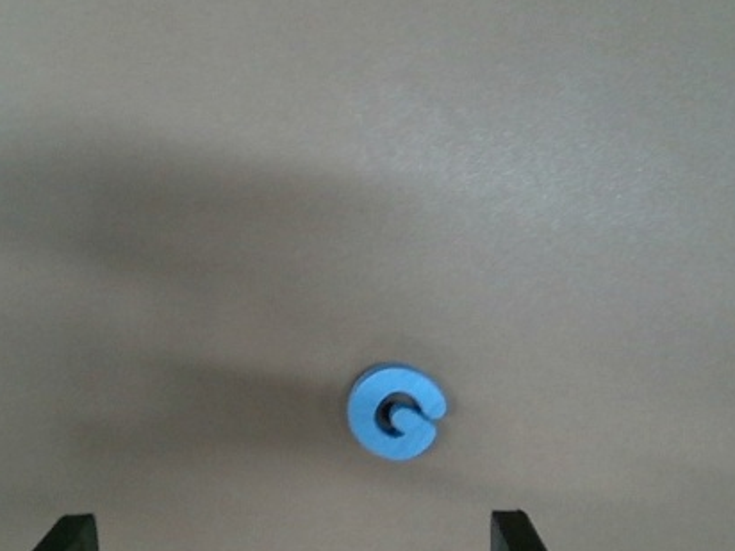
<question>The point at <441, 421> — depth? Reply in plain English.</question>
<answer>24.1 centimeters from the camera.</answer>
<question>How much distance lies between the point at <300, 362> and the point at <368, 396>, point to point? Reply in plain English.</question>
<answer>roughly 2.6 centimeters</answer>
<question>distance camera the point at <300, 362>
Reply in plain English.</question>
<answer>It's about 23.7 centimeters away.</answer>
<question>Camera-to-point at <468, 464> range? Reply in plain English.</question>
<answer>I'd estimate 24.3 centimeters.</answer>
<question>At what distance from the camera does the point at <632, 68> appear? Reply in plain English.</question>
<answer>The depth is 22.9 centimeters.</answer>
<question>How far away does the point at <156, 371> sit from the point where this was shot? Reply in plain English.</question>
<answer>The depth is 23.5 centimeters.</answer>
